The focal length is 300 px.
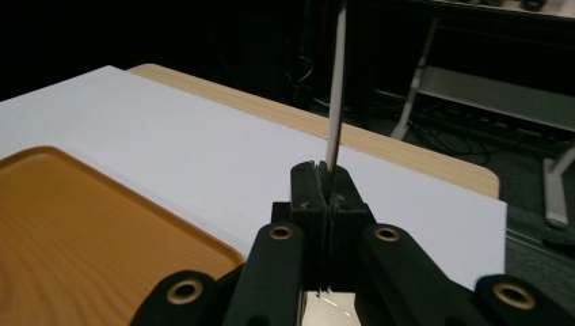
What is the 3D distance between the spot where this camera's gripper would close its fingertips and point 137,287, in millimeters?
244

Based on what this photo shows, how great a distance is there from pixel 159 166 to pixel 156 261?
158mm

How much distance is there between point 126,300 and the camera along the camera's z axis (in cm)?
26.3

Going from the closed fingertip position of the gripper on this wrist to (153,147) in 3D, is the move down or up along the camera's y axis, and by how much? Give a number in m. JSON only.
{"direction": "up", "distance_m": 0.030}

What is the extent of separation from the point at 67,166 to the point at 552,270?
152.2 cm

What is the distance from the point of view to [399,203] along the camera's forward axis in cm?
36.6

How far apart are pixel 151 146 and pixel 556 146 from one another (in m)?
2.200

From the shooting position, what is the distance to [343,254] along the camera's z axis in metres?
0.078

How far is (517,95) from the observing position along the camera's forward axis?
1.355m

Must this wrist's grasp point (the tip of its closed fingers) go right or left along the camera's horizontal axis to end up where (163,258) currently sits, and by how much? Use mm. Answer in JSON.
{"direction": "left", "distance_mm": 133}

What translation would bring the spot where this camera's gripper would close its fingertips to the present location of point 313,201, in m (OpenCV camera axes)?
(-0.001, 0.004, -0.031)

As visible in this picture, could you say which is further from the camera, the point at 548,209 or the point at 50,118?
the point at 548,209

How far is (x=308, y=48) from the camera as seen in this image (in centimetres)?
180.9

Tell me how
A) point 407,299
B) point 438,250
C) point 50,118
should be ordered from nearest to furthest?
point 407,299 < point 438,250 < point 50,118

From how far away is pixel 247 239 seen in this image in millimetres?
320

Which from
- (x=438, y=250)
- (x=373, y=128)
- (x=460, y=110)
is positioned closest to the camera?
(x=438, y=250)

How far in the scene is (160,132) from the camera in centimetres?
47.6

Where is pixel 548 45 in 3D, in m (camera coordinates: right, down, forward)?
(1.317, -0.590, 1.477)

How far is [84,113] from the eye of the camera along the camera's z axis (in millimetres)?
518

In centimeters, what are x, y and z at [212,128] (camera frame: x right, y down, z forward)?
(-12.4, -5.7, 48.8)

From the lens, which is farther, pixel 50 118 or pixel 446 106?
pixel 446 106

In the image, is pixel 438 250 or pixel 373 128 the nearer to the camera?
pixel 438 250

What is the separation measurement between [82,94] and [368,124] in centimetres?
157.4

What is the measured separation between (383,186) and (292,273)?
35.4 centimetres

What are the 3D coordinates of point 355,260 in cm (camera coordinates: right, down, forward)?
(1.8, 2.6, 7.8)

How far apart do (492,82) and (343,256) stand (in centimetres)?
166.1

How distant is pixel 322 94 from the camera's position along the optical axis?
6.236 feet
